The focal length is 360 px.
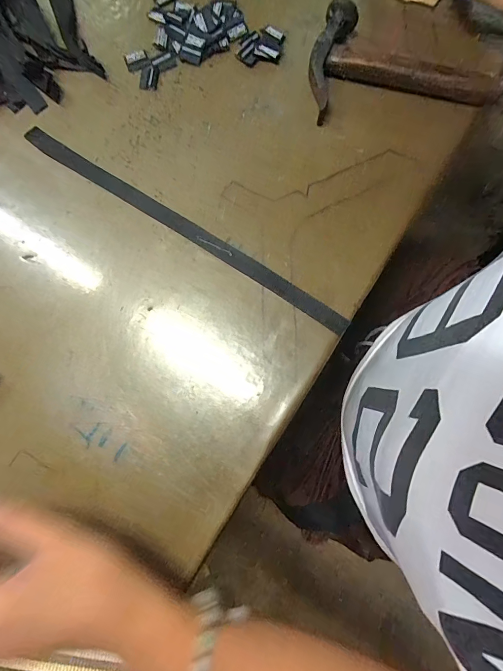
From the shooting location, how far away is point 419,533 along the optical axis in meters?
0.172

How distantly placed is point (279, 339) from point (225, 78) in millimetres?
283

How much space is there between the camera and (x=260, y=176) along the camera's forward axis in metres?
0.355

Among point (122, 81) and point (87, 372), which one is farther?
point (122, 81)

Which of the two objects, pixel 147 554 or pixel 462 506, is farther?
pixel 147 554

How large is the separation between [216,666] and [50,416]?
0.724ft

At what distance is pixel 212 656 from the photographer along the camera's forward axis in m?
0.215

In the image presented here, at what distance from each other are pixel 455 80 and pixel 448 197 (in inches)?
17.04

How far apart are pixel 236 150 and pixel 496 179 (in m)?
0.546

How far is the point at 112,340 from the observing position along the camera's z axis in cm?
32.3

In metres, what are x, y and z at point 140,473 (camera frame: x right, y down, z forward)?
(-0.093, 0.115, 0.302)

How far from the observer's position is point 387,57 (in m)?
0.361

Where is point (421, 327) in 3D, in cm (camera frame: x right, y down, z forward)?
(13.9, -0.6, 29.5)

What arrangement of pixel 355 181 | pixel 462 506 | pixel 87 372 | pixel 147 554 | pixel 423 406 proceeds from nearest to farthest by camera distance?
pixel 462 506, pixel 423 406, pixel 147 554, pixel 87 372, pixel 355 181

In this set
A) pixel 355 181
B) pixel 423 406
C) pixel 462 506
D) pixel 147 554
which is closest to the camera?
pixel 462 506

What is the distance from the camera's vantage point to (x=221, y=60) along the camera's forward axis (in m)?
0.383

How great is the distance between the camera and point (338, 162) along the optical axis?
355 mm

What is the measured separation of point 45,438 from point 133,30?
43.0 cm

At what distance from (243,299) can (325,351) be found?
88 millimetres

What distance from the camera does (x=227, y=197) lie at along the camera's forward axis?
0.352m

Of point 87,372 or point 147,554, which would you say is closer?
point 147,554

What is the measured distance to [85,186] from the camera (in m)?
0.358

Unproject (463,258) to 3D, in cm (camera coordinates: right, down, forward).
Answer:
(47.7, -17.2, 81.3)
